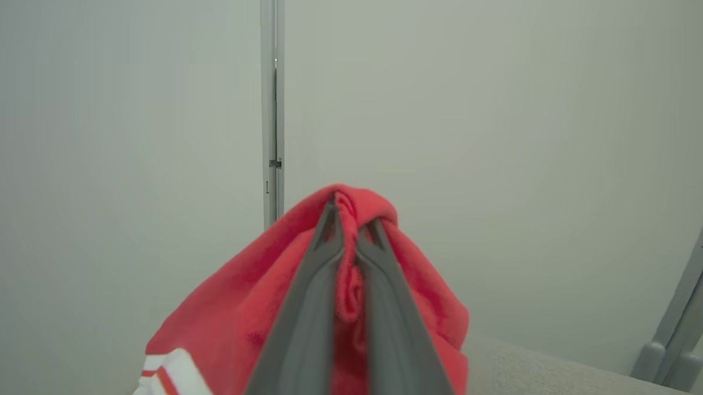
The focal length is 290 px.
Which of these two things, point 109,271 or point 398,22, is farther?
point 398,22

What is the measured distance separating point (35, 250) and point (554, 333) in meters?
0.986

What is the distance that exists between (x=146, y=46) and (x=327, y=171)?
19.59 inches

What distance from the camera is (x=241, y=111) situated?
2.107 ft

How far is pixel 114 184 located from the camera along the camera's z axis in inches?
16.76

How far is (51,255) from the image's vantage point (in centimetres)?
37.1

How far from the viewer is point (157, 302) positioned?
1.740ft

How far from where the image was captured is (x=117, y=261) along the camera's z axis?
450 millimetres

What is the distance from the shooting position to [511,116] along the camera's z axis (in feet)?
2.007

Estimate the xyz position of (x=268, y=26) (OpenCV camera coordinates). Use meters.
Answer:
(-0.198, -0.410, 0.671)

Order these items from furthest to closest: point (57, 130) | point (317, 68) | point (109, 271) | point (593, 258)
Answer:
point (317, 68) > point (593, 258) > point (109, 271) > point (57, 130)

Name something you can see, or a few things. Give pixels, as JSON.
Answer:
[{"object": "garment", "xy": [239, 320]}]

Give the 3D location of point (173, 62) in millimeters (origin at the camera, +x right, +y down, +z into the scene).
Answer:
(-305, -233, 473)

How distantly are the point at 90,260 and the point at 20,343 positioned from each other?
5.31 inches

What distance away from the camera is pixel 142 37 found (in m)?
0.420

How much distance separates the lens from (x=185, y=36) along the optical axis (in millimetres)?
482

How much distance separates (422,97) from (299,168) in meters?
0.400

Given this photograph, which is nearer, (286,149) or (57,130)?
(57,130)
